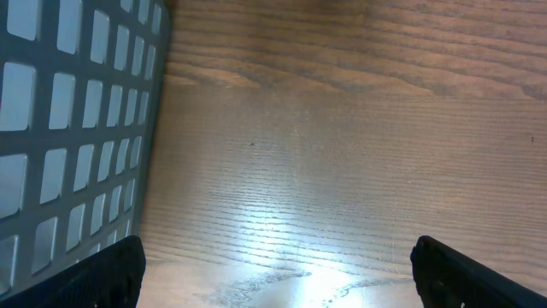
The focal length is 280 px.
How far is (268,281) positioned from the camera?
0.28 meters

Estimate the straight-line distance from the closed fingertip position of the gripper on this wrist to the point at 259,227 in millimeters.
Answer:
189

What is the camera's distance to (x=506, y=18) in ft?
0.80

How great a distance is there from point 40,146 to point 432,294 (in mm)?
165

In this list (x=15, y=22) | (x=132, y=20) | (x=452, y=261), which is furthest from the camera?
(x=132, y=20)

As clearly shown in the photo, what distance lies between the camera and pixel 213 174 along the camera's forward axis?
0.28 metres

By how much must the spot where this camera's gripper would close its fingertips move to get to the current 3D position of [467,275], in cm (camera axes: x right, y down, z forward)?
(4.8, -0.4, -2.8)

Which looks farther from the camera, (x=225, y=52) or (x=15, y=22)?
(x=225, y=52)

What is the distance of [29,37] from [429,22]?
0.28m

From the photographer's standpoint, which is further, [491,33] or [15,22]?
[491,33]

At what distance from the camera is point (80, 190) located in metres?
0.16

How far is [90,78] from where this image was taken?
0.15m

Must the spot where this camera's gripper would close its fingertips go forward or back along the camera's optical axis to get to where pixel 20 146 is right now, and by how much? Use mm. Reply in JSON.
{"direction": "forward", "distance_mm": 19}

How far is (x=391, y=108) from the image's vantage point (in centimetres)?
25.9

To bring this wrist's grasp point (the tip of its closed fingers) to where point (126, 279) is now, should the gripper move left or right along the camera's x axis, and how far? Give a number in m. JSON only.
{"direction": "left", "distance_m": 0.047}

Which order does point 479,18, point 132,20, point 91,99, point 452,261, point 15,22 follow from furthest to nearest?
point 479,18 > point 132,20 > point 91,99 > point 15,22 > point 452,261

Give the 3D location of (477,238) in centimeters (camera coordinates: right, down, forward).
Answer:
(19.6, 8.1, 26.7)

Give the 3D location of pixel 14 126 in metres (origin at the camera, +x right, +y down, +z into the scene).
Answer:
(-0.105, -0.012, 0.111)

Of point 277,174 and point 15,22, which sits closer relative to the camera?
point 15,22

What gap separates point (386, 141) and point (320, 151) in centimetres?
6.3

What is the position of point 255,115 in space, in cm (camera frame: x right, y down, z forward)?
(-1.9, -3.7, 26.8)

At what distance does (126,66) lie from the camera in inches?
7.43

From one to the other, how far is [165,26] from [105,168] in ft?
0.46

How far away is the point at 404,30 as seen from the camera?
251 millimetres

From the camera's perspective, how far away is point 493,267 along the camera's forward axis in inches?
10.59

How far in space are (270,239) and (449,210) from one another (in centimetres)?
17.6

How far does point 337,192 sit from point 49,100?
0.23m
